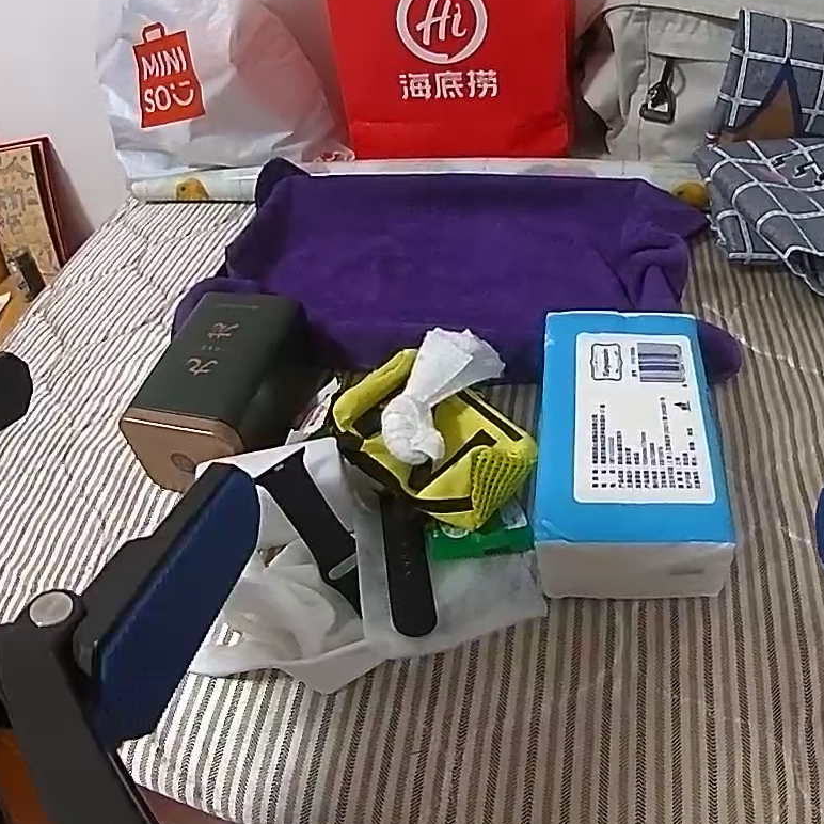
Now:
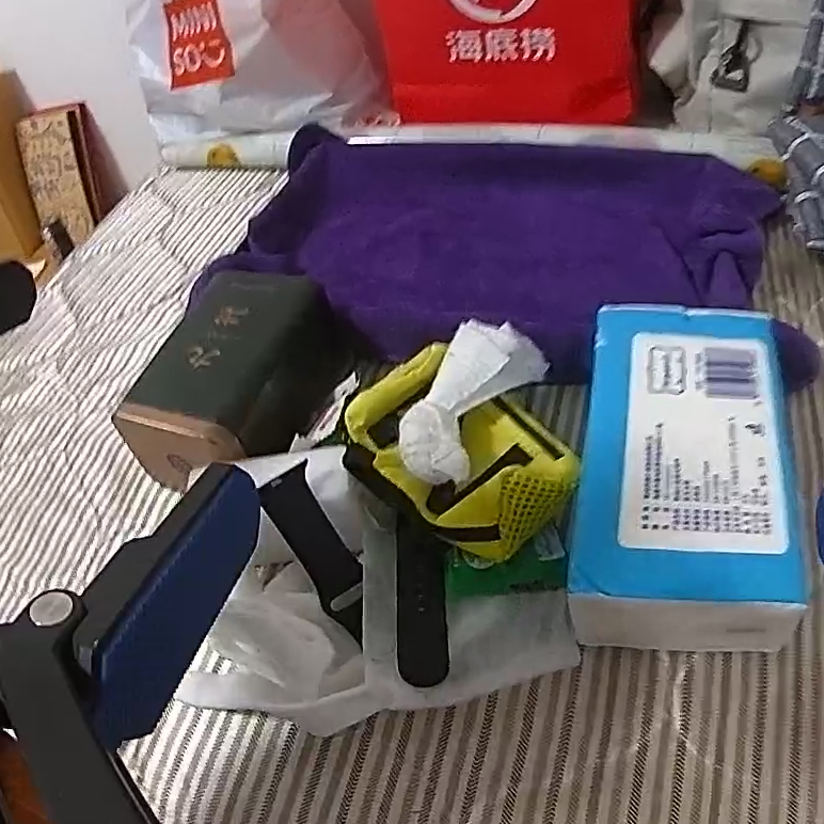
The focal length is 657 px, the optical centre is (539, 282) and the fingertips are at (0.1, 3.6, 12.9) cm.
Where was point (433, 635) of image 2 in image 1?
[420, 594]
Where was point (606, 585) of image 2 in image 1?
[567, 533]
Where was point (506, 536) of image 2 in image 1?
[477, 506]
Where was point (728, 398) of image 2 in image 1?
[659, 382]
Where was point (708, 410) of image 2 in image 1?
[643, 392]
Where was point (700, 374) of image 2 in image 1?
[635, 363]
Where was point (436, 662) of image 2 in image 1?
[424, 616]
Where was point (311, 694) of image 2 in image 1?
[316, 652]
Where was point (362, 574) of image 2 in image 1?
[355, 547]
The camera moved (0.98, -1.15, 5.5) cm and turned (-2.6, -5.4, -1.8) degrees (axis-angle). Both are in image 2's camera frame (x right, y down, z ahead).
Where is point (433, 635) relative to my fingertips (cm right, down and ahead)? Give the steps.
Same point in image 1: (420, 594)
Lens distortion: too large to triangulate
Depth ≈ 23.4 cm
Right of the camera ≈ -4.3 cm
Down from the camera ≈ 14.1 cm
Offset = (right, down, depth) - fingertips = (-4.3, 14.1, 23.4) - (0.1, 3.6, 12.9) = (-4.4, 10.5, 10.5) cm
Would closing now pinch that exact spot? no
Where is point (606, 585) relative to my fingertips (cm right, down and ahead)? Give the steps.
Same point in image 1: (567, 533)
Lens distortion: too large to triangulate
Depth ≈ 21.3 cm
Right of the camera ≈ 2.4 cm
Down from the camera ≈ 10.7 cm
Offset = (right, down, depth) - fingertips = (2.4, 10.7, 21.3) - (0.1, 3.6, 12.9) = (2.3, 7.1, 8.4) cm
Would closing now pinch that exact spot? no
